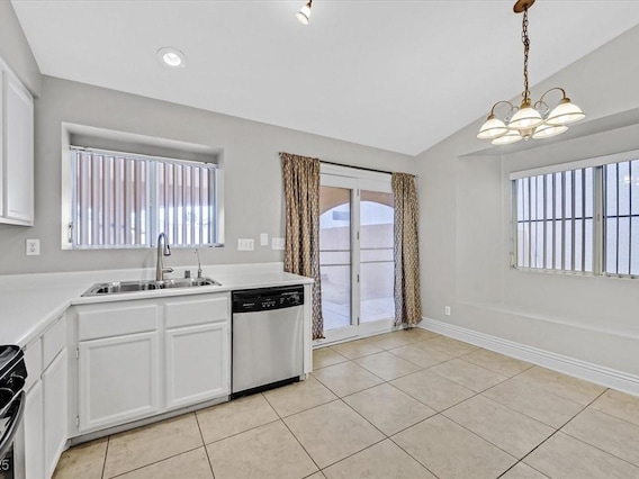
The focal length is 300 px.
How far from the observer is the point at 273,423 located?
2.09m

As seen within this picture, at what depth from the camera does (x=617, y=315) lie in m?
3.15

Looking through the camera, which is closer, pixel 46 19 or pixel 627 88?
pixel 46 19

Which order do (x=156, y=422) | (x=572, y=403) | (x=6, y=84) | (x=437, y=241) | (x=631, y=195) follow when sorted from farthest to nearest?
(x=437, y=241)
(x=631, y=195)
(x=572, y=403)
(x=156, y=422)
(x=6, y=84)

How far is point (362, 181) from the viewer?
3914mm

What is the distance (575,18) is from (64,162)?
13.8 ft

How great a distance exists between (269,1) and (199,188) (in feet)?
5.65

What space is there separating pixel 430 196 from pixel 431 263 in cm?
96

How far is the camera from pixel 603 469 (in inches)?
70.0

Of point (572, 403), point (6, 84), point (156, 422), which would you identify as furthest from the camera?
point (572, 403)

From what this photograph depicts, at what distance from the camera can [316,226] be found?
11.2ft

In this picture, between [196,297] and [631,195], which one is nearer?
[196,297]

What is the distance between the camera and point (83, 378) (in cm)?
177

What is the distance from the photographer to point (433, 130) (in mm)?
3831

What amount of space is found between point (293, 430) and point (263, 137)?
2.68m

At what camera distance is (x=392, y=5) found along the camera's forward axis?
2128 millimetres

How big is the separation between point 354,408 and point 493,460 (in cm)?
91

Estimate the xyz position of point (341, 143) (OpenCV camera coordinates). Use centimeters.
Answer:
(26, -120, 370)

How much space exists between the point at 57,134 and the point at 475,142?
4181mm

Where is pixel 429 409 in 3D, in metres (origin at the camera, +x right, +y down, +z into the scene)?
(0.84, 1.31, 2.32)

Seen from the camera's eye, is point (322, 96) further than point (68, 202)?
Yes

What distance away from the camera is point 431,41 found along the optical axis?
97.7 inches

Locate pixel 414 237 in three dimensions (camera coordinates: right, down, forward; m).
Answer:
(1.37, -0.03, 4.37)
